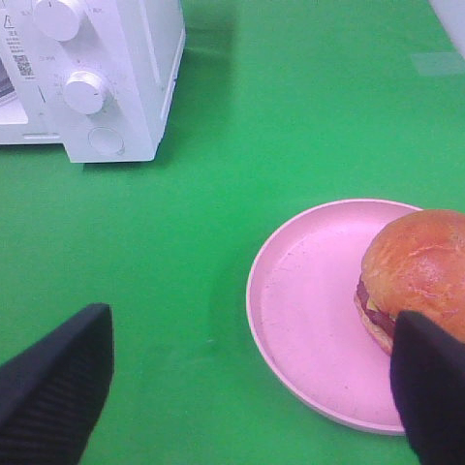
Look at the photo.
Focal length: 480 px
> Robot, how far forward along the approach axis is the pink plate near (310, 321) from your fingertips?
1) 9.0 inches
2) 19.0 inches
1
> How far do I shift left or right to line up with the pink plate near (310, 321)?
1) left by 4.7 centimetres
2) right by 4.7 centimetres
2
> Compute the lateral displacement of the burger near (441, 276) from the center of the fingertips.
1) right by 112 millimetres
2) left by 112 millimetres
1
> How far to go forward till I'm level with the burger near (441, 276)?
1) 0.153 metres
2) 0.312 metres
1
